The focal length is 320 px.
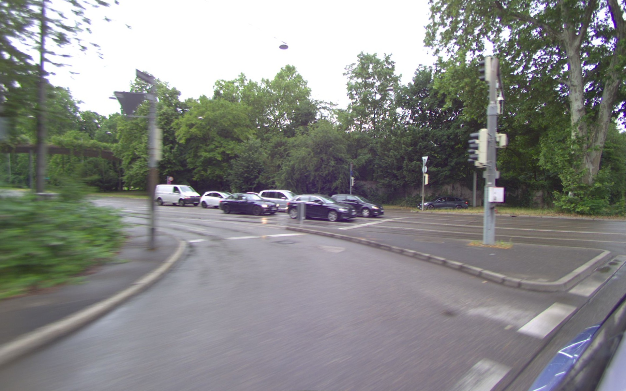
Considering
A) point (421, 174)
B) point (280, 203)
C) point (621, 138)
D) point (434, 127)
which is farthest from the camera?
point (621, 138)

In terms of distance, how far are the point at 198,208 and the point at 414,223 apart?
1793 centimetres

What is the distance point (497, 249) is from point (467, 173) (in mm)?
37902

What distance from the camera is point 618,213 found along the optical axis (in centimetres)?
2187

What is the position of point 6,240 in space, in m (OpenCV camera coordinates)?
(-5.23, 0.81, 5.59)

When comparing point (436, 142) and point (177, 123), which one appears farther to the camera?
point (177, 123)

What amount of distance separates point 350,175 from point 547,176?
2309 cm

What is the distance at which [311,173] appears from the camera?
35440 millimetres

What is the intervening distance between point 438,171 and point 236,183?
987 inches

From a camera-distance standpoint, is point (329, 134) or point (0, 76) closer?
point (0, 76)

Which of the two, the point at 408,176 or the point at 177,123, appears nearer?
the point at 408,176

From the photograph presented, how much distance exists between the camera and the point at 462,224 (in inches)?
642

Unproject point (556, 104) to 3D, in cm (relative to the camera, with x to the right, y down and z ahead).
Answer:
(1882, -643, 2465)

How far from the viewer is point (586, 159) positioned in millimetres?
22567

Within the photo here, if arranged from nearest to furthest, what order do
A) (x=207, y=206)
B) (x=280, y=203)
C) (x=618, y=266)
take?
(x=618, y=266) → (x=280, y=203) → (x=207, y=206)

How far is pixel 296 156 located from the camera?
36.3m

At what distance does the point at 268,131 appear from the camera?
65.6 meters

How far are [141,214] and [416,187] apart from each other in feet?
86.5

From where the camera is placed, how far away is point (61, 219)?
641 centimetres

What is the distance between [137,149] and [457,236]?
49.1m

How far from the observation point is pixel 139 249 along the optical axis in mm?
8340

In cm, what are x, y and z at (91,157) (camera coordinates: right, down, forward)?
(-4631, -696, 6897)

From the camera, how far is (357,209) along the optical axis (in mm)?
21063
